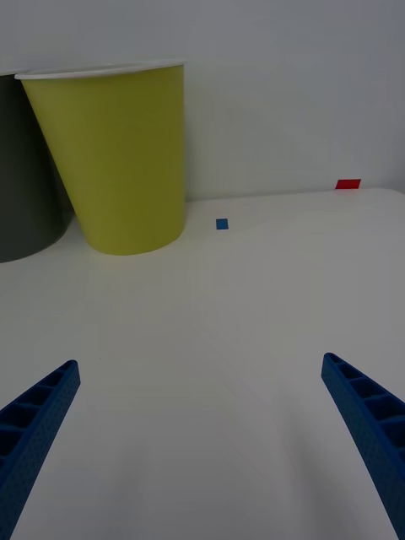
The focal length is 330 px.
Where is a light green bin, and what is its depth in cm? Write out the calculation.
Pixel: (118, 156)
Edges: (99, 71), (113, 254)
Span in pixels = √((113 - 99)² + (254 - 71)²) = 184 px
Physical span ≈ 23.4 cm
Depth = focal length · physical span / span in pixels = 330 · 23.4 / 184 = 42.0 cm
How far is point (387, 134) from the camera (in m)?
0.53
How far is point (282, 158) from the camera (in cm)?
57.0
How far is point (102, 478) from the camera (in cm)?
23.7
